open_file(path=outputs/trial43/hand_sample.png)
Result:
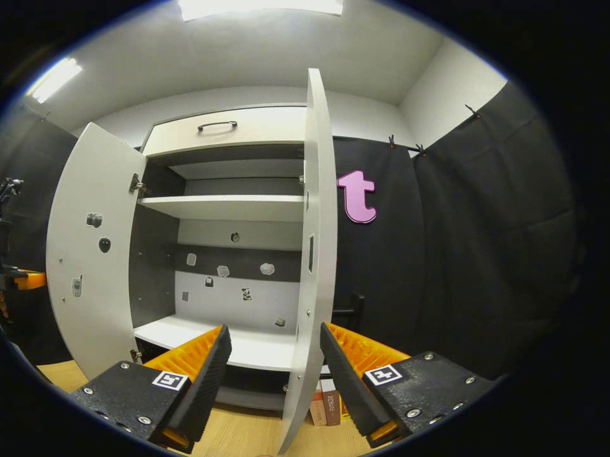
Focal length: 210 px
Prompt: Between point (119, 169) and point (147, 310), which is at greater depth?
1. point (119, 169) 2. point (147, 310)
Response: 2. point (147, 310)

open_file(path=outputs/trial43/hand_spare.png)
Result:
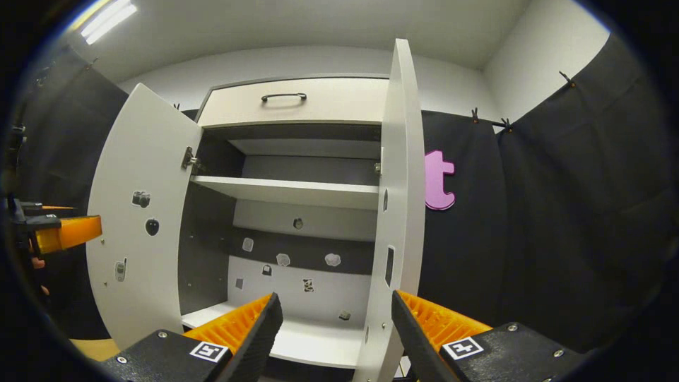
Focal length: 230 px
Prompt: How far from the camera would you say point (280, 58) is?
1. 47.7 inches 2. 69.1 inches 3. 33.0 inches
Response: 2. 69.1 inches

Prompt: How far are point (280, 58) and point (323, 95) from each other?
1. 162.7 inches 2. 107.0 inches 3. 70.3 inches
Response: 3. 70.3 inches

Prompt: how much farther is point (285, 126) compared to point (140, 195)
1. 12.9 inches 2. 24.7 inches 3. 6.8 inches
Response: 3. 6.8 inches

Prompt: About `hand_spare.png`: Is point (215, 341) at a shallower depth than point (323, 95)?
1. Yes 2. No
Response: 1. Yes

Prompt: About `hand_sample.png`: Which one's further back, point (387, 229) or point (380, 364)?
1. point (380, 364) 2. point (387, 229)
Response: 2. point (387, 229)

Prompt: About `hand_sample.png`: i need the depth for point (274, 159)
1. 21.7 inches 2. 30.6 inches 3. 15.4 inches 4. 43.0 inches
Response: 1. 21.7 inches

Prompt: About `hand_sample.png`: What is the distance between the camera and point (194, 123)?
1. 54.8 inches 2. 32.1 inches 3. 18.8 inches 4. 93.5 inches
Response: 3. 18.8 inches

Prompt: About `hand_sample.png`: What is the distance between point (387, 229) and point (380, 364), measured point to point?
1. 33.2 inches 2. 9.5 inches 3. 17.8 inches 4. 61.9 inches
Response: 1. 33.2 inches

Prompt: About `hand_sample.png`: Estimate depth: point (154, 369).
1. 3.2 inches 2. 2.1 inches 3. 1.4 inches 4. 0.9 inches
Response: 2. 2.1 inches

